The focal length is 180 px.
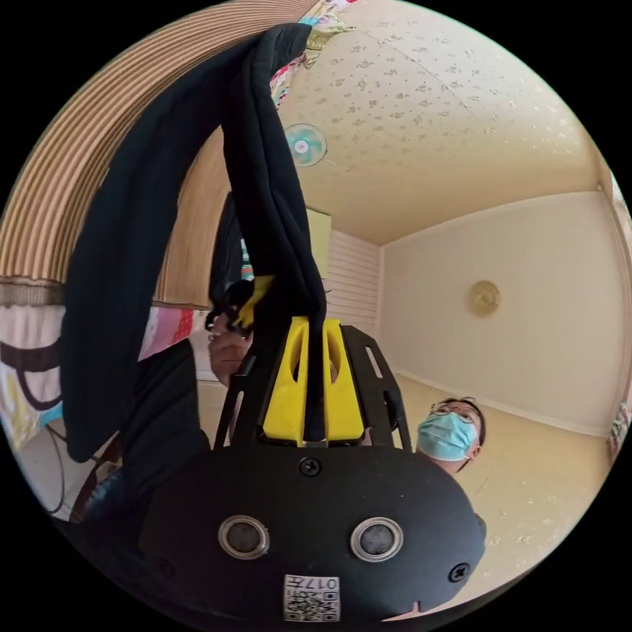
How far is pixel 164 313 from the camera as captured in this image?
0.287 m

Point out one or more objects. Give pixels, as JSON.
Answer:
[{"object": "black pants", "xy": [151, 224]}, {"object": "bed", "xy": [46, 217]}]
